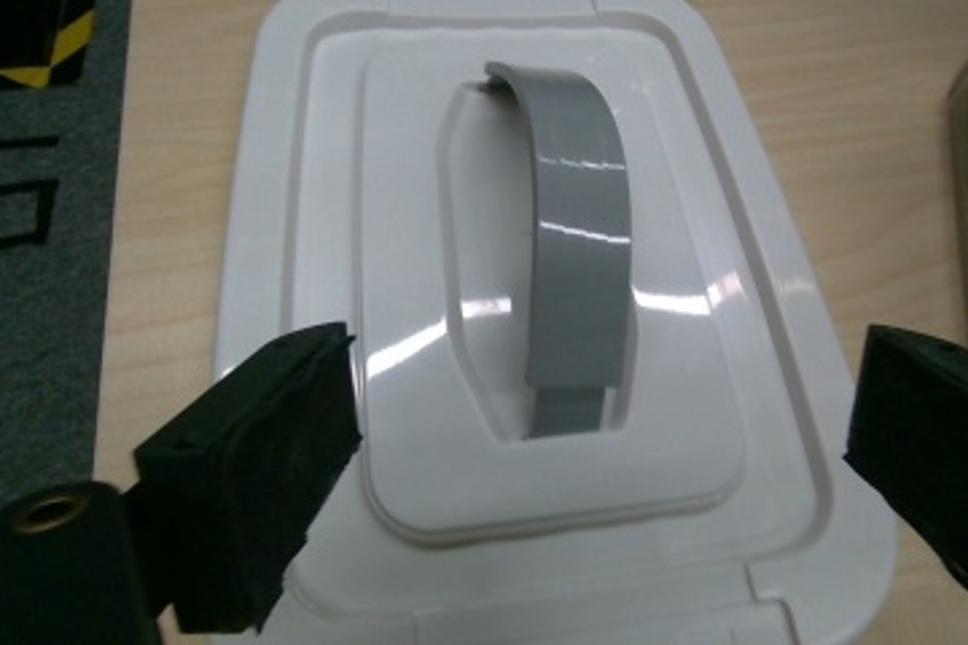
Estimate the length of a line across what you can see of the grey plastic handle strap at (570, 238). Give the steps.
Physical span: about 9.6 cm
Endpoints: (551, 72), (593, 429)
Apparent span = sqrt((593 - 551)^2 + (429 - 72)^2) = 359 px
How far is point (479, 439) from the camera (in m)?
0.146
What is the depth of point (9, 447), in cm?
71.5
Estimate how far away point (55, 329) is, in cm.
79.0
